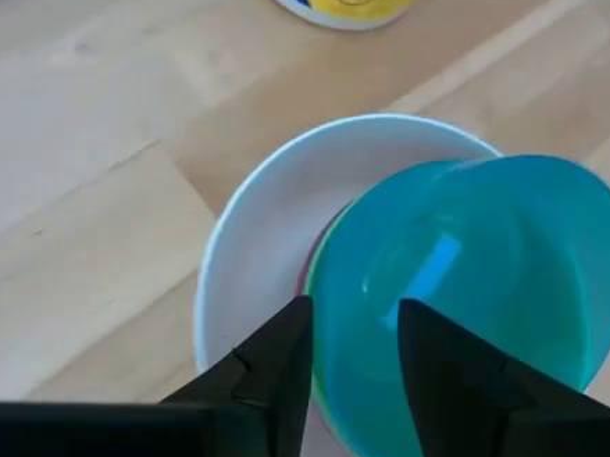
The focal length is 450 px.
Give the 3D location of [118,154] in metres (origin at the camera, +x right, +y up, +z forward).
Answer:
(-0.086, 0.034, 0.210)

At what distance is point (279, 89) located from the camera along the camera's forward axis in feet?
0.773

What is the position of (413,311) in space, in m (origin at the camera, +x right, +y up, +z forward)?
(0.023, -0.018, 0.096)

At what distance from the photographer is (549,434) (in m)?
0.048

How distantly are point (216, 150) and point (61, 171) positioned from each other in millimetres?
69

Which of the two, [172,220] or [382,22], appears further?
[382,22]

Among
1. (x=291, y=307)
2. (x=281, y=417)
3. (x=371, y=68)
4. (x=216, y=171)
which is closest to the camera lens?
(x=281, y=417)

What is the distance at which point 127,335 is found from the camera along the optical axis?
19.6 cm

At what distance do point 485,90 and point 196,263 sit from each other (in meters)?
0.195

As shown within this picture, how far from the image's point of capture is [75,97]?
0.211m

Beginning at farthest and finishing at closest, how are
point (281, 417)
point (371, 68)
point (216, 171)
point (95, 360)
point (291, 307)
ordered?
point (371, 68), point (216, 171), point (95, 360), point (291, 307), point (281, 417)

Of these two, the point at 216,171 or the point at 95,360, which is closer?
the point at 95,360

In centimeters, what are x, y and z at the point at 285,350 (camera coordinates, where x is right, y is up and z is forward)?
(-0.3, -2.0, 7.5)

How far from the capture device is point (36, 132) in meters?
0.203

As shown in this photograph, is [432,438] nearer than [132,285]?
Yes

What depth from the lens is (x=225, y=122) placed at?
0.225 metres

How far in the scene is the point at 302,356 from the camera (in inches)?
3.19

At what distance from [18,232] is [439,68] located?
9.19 inches

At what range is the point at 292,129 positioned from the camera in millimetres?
233

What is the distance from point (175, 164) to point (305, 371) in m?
0.155

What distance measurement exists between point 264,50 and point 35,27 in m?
0.108

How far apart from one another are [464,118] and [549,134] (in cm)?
5.9

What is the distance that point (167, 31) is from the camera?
22.7cm
